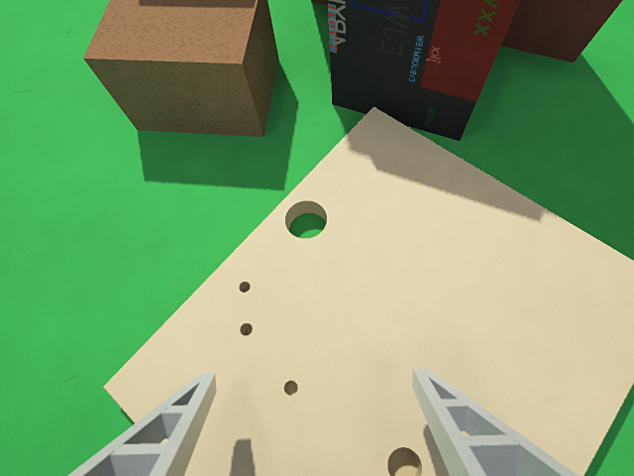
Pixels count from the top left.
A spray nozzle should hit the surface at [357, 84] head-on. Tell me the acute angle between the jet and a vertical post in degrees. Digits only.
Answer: 90
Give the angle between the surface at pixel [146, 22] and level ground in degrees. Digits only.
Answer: 0
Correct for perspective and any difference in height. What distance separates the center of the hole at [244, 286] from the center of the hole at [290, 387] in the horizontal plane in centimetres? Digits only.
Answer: 4.6
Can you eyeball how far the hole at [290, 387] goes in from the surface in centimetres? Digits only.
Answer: 0.6
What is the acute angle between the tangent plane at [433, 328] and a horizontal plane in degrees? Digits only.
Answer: 0
